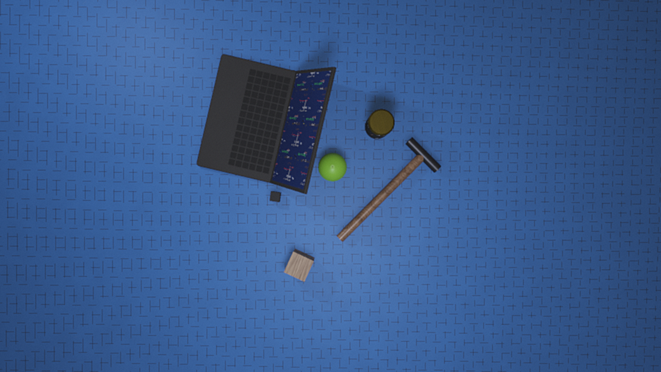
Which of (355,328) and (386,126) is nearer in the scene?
(386,126)

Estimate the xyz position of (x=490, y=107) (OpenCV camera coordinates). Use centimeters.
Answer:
(43.5, -21.3, 133.4)

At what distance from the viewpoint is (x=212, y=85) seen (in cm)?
133.1

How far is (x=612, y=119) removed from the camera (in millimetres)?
1335

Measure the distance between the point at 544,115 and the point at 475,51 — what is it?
257mm

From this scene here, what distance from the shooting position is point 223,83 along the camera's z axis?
4.327 ft

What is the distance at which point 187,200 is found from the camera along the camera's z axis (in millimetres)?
1337

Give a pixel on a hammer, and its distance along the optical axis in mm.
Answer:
(392, 186), 1312 mm

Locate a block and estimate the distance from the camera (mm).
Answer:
[299, 265], 1281 mm

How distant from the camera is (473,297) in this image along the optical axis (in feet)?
4.409

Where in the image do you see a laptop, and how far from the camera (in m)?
(265,122), 1.321 m

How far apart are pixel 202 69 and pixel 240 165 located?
280mm

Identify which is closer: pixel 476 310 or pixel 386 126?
pixel 386 126

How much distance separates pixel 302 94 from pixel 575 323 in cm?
96.5

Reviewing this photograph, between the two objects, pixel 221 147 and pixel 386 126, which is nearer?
pixel 386 126

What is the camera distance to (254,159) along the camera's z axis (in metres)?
1.322

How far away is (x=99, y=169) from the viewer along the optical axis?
1.335m

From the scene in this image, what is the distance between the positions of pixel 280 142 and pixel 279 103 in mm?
106

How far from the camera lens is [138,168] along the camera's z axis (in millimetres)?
1335

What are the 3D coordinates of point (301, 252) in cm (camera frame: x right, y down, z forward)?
(-7.9, 17.9, 132.9)

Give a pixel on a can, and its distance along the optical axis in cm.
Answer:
[379,124], 121.2 cm
